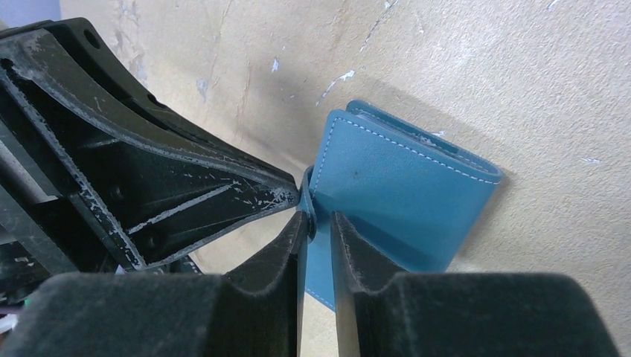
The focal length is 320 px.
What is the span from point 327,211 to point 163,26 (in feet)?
0.744

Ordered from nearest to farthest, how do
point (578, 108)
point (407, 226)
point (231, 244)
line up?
1. point (578, 108)
2. point (407, 226)
3. point (231, 244)

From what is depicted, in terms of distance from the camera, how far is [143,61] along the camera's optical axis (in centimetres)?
30.3

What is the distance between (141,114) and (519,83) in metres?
0.151

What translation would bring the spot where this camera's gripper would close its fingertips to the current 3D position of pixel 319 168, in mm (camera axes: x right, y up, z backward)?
(1, 22, -1)

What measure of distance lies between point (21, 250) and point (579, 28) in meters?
0.415

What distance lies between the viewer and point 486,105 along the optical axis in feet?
0.419

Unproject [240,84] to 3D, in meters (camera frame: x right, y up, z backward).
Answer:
(-0.055, 0.068, -0.220)

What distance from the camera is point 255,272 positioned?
0.078 meters

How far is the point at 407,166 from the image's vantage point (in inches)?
5.17

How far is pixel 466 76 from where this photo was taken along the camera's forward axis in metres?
0.130

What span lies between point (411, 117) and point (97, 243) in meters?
0.149

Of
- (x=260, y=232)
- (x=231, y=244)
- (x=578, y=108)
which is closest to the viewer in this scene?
(x=578, y=108)

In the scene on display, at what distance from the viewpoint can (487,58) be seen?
0.405 ft

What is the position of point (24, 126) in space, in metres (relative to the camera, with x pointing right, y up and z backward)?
(-0.095, 0.019, -0.102)

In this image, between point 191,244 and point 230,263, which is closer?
point 191,244

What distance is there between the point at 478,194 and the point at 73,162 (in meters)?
0.149

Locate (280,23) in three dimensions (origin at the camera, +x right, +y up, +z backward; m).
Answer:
(-0.024, 0.093, -0.186)

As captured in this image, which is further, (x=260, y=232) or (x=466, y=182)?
(x=260, y=232)

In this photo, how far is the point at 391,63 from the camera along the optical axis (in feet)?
0.488

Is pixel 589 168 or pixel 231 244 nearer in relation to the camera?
pixel 589 168

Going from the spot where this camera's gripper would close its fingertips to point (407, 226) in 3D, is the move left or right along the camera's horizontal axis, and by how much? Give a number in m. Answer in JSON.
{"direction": "right", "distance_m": 0.039}

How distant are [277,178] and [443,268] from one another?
86 millimetres

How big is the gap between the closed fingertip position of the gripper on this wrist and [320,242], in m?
0.020

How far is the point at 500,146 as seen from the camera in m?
0.128

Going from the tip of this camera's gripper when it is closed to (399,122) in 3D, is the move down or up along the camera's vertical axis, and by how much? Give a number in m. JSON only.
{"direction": "up", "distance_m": 0.044}

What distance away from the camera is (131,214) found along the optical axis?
14.1 centimetres
